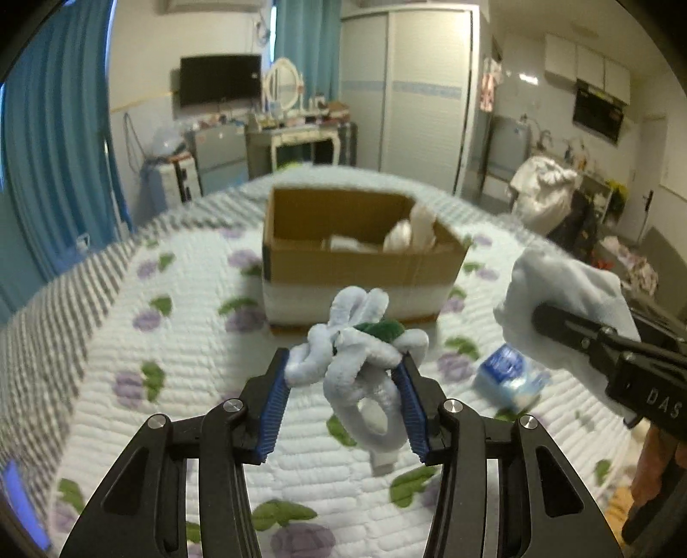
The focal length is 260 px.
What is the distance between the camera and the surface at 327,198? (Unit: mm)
Roughly 378 mm

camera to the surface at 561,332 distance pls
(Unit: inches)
Roughly 4.0 in

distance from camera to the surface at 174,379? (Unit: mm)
Roughly 227 mm

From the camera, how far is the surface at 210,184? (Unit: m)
Roughly 1.574 m

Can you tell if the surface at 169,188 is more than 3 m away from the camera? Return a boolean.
False

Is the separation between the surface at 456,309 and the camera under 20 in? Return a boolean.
True

